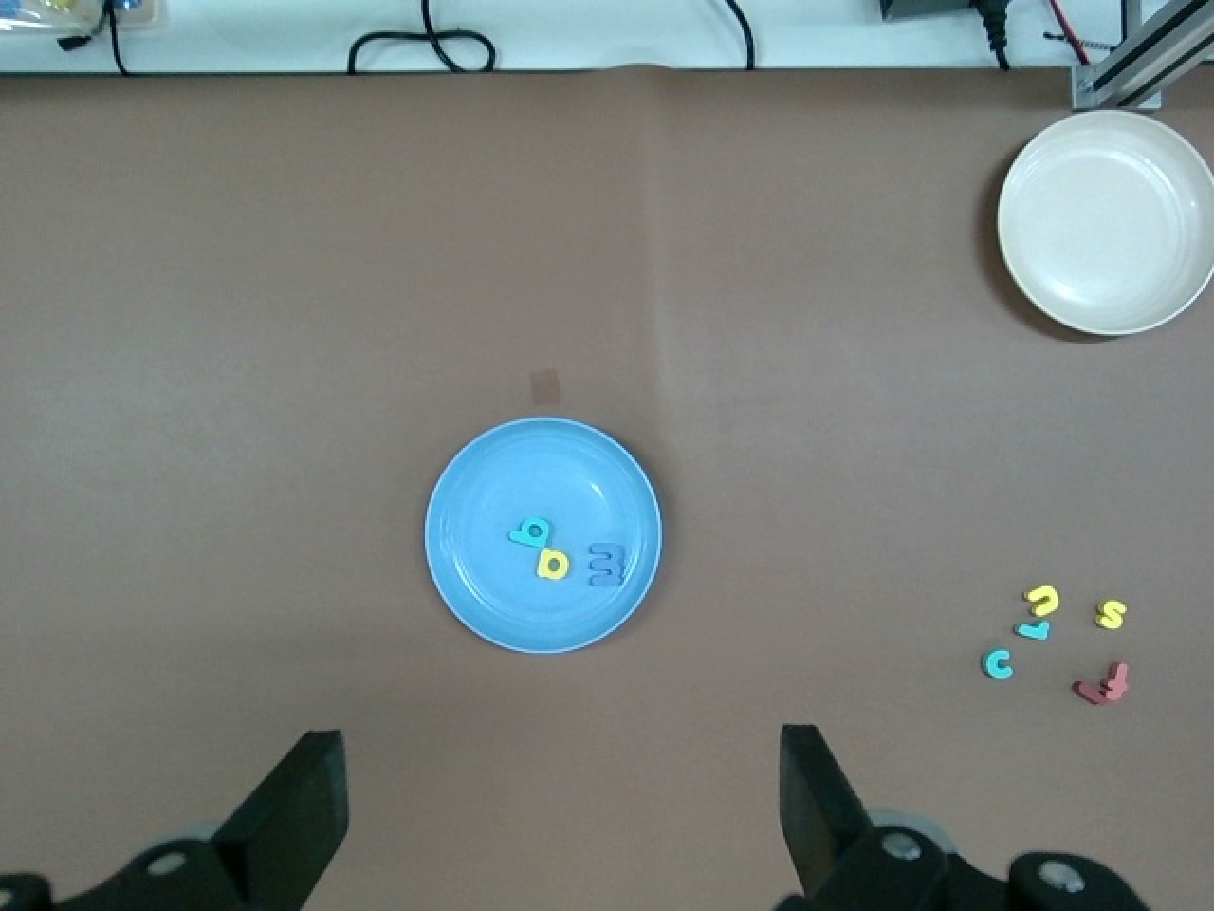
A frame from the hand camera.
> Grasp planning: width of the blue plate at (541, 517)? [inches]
7.8
